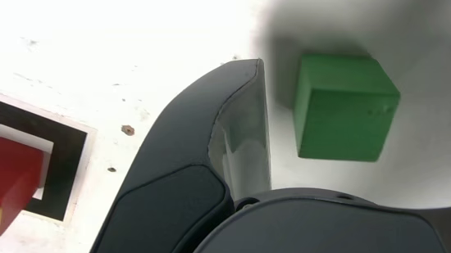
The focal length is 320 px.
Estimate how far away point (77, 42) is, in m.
0.170
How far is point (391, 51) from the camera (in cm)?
17.0
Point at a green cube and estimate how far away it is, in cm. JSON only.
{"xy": [347, 99], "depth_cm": 13.9}
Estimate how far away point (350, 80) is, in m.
0.147
